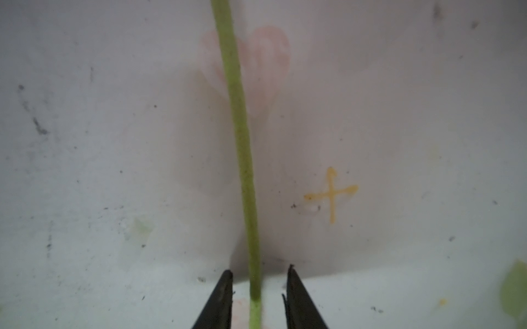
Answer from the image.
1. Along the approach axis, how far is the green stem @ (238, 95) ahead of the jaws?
0.021 metres in the pointing direction.
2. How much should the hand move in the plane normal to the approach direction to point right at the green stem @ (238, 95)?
It's 0.009 metres left and 0.080 metres up.
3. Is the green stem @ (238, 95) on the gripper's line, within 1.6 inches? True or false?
false
